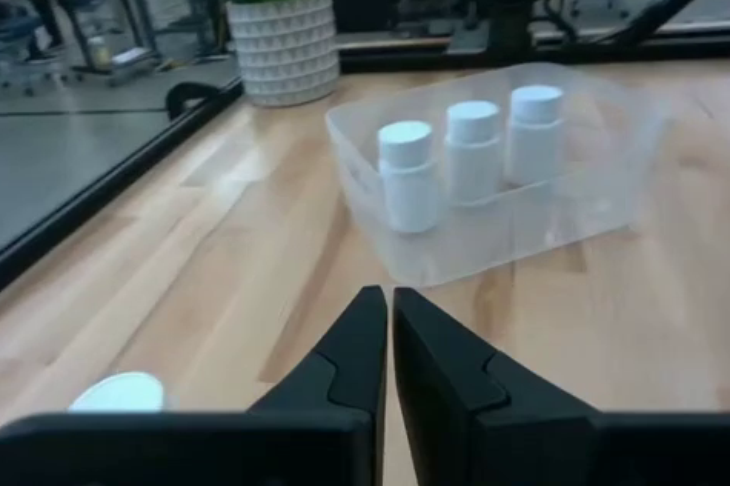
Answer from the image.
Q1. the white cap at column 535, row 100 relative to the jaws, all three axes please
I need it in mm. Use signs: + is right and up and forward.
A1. [+128, +16, +273]

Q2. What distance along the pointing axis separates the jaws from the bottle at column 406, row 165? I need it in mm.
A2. 201

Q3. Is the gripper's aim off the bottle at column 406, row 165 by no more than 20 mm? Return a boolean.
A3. False

